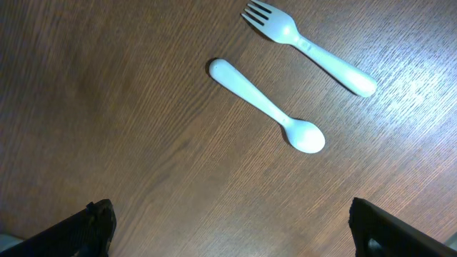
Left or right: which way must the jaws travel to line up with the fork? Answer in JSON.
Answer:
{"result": "right"}
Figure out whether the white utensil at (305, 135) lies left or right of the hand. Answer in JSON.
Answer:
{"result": "right"}
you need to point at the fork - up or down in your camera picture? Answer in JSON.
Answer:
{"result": "up"}
